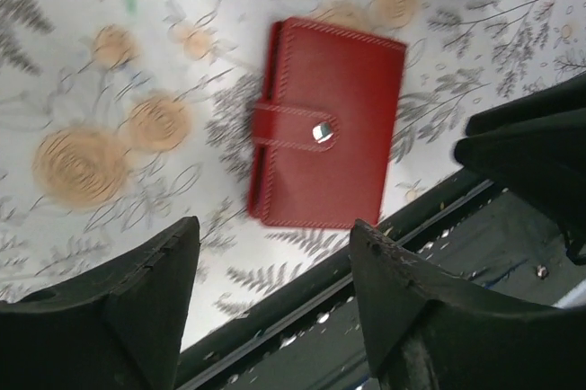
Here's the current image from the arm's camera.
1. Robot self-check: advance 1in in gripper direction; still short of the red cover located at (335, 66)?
Yep.
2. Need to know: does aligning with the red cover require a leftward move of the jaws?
Nope.
